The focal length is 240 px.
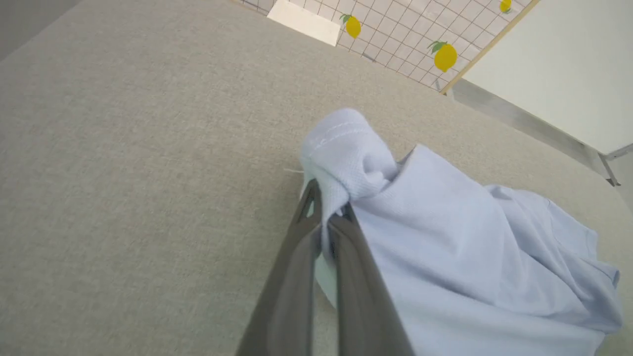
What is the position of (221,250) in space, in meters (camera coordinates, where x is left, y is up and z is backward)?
(0.073, -0.064, -0.188)

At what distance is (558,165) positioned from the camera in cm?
44.3

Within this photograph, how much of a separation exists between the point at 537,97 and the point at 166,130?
1.481 m

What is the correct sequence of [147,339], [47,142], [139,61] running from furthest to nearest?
[139,61] → [47,142] → [147,339]

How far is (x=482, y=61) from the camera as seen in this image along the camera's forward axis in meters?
0.991

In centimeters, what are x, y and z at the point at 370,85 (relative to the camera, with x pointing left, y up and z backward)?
(-7.8, 12.0, -34.4)

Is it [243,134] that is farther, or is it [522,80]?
[522,80]

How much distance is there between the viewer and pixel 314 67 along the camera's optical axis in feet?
1.051

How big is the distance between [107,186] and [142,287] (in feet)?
0.271

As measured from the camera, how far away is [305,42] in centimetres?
34.7

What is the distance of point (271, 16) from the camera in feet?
2.336

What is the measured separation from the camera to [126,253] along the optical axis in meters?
0.168

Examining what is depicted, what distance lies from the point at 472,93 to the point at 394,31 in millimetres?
611

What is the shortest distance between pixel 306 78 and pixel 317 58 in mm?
52

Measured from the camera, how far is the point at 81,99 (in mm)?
209

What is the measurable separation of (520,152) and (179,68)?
0.528m

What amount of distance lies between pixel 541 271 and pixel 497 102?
4.017 ft

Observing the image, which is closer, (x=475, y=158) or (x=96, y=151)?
(x=96, y=151)

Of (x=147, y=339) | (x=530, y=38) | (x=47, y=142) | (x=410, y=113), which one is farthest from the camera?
(x=530, y=38)

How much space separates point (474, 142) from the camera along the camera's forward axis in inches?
14.29

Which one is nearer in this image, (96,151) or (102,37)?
(96,151)

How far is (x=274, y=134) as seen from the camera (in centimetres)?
24.7

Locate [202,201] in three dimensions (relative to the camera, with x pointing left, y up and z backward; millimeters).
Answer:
(94, -27, -199)
